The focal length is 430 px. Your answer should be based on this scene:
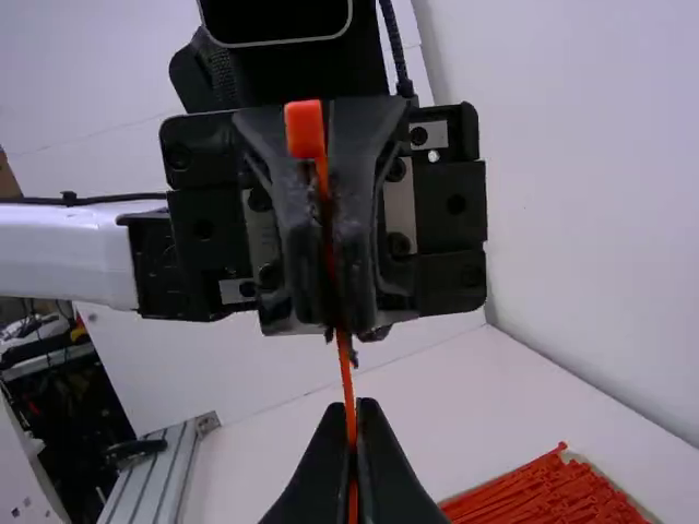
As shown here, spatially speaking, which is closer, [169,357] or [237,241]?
[237,241]

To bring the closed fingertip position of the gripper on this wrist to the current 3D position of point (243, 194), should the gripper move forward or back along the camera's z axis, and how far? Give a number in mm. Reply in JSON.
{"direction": "forward", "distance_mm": 31}

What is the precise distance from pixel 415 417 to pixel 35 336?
1575 millimetres

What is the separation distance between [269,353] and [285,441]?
18.2 cm

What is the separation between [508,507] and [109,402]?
167.5cm

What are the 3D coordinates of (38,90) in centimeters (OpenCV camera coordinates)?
(-52.2, -29.6, 70.8)

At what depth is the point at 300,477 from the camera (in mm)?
62

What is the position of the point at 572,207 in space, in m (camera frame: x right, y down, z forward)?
(0.326, -0.087, 0.625)

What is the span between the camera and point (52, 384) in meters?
1.67

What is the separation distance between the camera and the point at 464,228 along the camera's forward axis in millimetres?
139

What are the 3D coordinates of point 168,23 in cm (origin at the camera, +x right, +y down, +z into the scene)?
(-31.5, -42.1, 73.2)

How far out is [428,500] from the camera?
56mm

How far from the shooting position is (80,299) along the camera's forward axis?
0.801 feet

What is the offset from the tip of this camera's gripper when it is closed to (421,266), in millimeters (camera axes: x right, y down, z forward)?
(21, -35, 40)

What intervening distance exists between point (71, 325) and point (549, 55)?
5.769ft

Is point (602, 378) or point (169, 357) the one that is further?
point (169, 357)

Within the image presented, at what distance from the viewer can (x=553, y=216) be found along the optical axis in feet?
2.21

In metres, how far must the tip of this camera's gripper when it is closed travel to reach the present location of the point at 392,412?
0.70

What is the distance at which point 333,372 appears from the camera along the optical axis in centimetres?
90.5

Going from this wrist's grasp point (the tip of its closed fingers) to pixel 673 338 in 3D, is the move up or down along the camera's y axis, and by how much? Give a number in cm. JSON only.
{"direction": "down", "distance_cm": 5.4}

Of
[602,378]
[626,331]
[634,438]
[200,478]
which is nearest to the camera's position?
[634,438]

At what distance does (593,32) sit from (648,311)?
1.157 feet

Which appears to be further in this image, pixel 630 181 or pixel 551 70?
pixel 551 70

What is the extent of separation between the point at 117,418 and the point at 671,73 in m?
1.94

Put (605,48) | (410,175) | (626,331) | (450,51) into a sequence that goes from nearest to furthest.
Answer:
(410,175) < (605,48) < (626,331) < (450,51)

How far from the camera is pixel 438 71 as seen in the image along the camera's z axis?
0.87m

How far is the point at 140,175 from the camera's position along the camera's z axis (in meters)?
0.76
